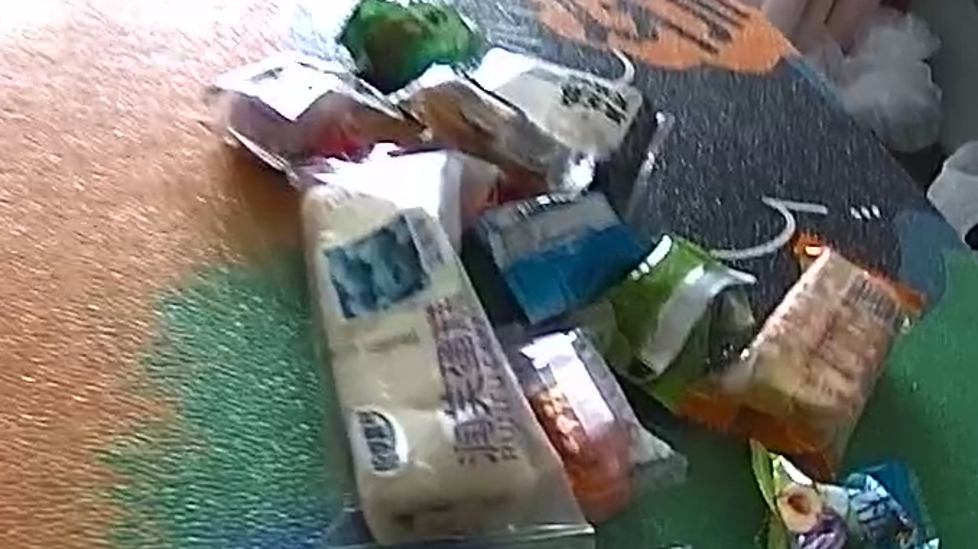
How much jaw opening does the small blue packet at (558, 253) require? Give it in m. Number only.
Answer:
0.040
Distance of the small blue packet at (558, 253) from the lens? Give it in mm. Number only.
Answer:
310
